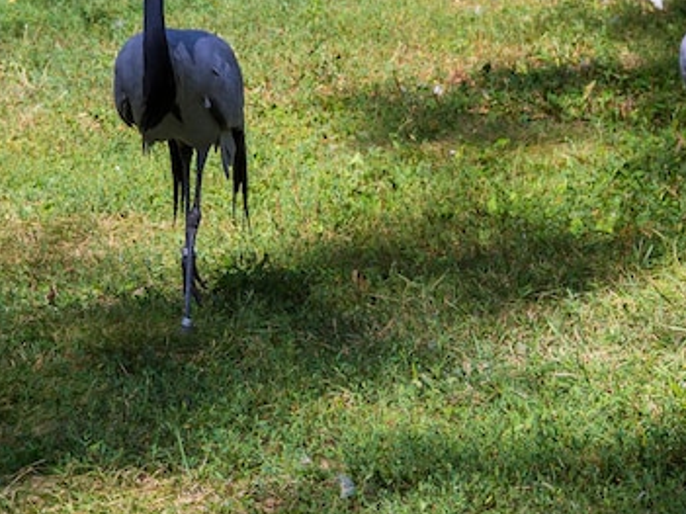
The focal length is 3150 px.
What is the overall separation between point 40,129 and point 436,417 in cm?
605

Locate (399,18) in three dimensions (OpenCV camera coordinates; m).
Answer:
(0.35, -1.47, 19.38)

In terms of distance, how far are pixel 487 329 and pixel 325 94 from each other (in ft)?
17.7

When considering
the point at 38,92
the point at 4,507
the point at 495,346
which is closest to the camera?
the point at 4,507

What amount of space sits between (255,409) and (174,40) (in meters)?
1.55

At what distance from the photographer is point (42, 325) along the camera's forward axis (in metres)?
12.2

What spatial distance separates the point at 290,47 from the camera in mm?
18528

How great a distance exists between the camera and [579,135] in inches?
629

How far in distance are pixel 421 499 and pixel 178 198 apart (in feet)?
15.1

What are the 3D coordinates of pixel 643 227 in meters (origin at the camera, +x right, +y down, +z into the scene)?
(1.31, -0.13, 13.67)

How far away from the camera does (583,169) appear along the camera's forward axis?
14952mm

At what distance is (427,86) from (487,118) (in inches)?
38.2

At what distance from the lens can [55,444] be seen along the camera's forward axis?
413 inches

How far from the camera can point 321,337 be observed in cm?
1198

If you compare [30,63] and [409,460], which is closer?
[409,460]

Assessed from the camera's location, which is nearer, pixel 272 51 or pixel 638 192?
pixel 638 192

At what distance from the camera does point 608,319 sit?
12.1m

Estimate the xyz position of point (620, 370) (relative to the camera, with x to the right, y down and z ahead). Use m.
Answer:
(1.00, 0.41, 11.27)

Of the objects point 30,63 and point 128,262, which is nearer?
point 128,262

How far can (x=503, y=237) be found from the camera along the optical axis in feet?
44.7

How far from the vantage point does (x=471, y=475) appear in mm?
9927

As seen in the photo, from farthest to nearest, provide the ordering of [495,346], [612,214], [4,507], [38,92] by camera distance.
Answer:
1. [38,92]
2. [612,214]
3. [495,346]
4. [4,507]

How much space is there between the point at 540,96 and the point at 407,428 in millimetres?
6624
